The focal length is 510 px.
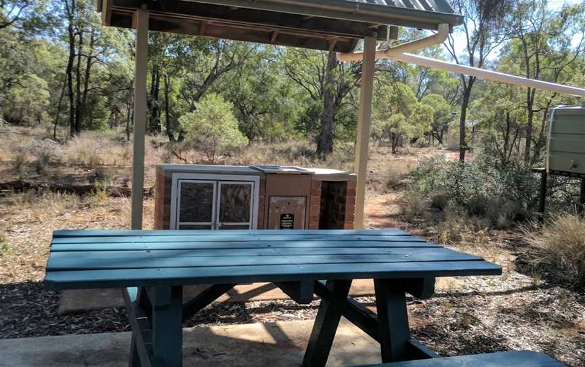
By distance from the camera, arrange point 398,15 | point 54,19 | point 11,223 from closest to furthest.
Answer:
point 398,15, point 11,223, point 54,19

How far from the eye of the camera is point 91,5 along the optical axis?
1716 cm

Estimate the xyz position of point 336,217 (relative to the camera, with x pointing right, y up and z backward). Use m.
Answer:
(0.52, -0.41, -6.11)

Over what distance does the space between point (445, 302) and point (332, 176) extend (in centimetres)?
176

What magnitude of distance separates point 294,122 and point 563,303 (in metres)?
21.4

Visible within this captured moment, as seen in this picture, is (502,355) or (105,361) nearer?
(502,355)

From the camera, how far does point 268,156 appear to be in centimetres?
1777

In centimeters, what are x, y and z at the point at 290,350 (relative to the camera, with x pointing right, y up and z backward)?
(-2, -126, -384)

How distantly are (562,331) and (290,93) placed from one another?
2379 cm

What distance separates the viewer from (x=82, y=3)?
1684 cm

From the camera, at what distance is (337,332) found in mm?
4211

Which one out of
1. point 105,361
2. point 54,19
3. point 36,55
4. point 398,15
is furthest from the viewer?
point 36,55

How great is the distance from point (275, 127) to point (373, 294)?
21.4 metres

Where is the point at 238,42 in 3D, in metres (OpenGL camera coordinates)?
(-2.47, 6.43, -23.36)

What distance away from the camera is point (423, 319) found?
4.71 metres

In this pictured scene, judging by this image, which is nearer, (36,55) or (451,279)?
(451,279)

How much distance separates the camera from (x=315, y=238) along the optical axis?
3.19 m

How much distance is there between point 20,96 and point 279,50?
12.4m

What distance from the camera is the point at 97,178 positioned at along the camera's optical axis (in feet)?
38.5

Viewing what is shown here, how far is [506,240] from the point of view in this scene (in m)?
8.27

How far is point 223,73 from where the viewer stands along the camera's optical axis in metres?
24.4

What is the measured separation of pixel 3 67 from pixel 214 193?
14858mm

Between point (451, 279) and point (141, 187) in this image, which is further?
point (451, 279)
